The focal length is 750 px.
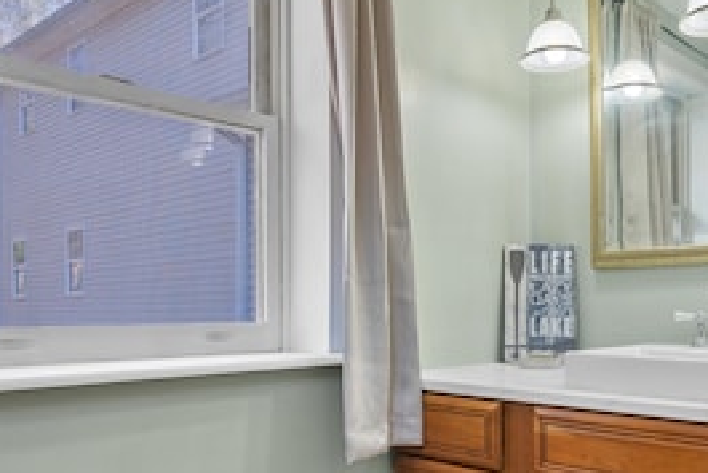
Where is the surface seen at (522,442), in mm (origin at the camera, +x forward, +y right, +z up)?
(1610, 382, -467)

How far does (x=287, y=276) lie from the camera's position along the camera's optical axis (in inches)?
78.6

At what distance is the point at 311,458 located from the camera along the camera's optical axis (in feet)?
5.89

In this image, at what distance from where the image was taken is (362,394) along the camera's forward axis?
5.77ft

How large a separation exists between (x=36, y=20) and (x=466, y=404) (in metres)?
1.21

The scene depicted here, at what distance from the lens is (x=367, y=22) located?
1.88 m

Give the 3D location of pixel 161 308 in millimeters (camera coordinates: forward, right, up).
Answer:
(1815, -418, -175)

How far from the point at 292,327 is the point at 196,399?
391 millimetres

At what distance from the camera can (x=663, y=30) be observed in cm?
203

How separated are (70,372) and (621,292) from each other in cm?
143

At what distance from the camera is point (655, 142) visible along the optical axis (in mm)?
2050

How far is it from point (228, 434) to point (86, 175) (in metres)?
0.62

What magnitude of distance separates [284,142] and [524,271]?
775 millimetres

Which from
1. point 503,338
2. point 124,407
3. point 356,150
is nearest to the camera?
point 124,407

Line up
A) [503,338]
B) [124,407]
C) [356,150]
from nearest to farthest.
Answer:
[124,407] → [356,150] → [503,338]

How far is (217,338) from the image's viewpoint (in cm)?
187

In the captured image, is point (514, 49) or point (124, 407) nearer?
point (124, 407)

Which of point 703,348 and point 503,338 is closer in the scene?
point 703,348

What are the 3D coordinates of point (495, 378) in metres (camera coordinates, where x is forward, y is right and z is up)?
(1.84, 0.36, -0.36)

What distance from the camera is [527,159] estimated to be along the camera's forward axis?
2404 millimetres

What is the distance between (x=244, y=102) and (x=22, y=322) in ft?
2.41

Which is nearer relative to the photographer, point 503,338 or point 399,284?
point 399,284

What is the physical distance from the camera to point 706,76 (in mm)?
1920
